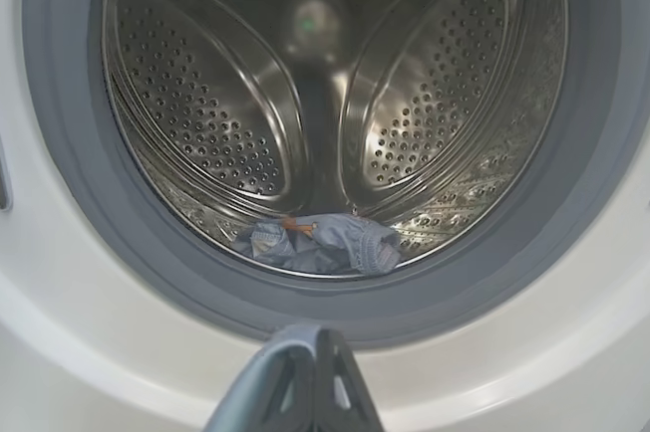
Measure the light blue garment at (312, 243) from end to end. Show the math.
Actual size ~ 14.4 cm
Edge pixels: (232, 242), (398, 245)
Size in pixels = sqrt((398 - 232)**2 + (245 - 242)**2) = 166 px
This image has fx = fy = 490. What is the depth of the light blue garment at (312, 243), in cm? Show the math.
Distance = focal length * actual size / size in pixels = 490 * 14.4 / 166 = 42.5 cm
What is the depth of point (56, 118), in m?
0.256
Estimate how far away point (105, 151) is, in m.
0.273
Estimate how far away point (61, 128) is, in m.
0.258
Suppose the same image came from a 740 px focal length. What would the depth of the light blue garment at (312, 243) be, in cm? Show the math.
Distance = focal length * actual size / size in pixels = 740 * 14.4 / 166 = 64.2 cm
